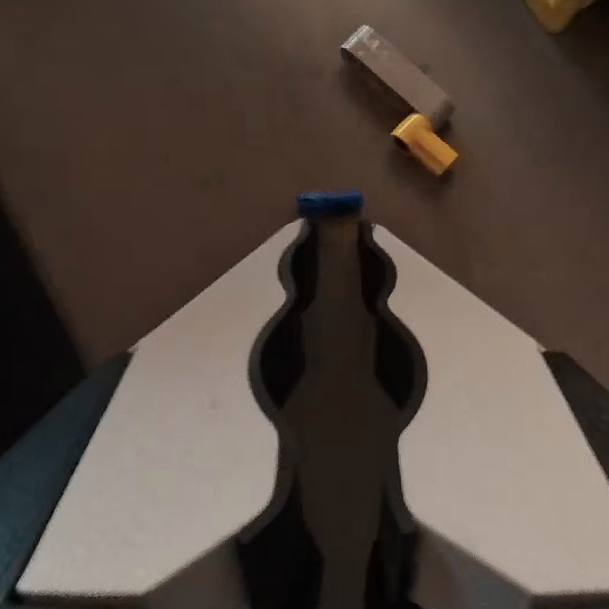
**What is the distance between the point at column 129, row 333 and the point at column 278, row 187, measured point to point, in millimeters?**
Roughly 50 millimeters.

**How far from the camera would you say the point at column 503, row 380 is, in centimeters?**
8.8 centimeters, roughly.

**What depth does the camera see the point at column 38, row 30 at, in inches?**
I'd say 6.5 inches.

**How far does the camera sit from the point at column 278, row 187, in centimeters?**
About 15.7 centimeters.

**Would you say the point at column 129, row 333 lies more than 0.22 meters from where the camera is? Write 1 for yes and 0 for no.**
0

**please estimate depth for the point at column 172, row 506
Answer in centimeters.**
Close to 7.4 centimeters.

